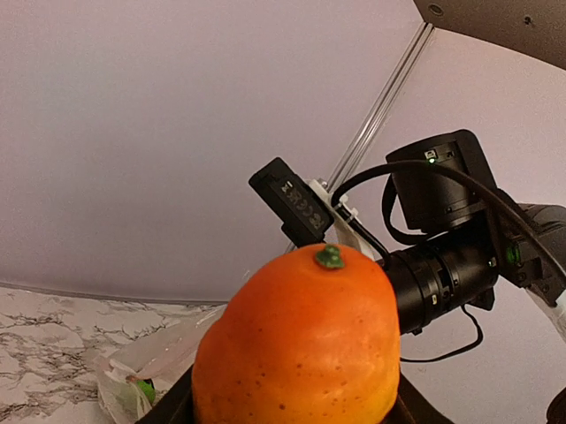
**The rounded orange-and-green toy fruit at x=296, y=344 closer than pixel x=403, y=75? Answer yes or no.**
yes

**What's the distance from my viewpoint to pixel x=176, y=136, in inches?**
18.6 inches

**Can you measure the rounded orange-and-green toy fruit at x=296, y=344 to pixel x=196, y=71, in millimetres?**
484 millimetres

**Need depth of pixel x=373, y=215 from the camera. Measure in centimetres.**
69.8 centimetres

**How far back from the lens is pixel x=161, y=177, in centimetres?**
49.1 centimetres

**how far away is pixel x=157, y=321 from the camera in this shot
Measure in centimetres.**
54.1 centimetres

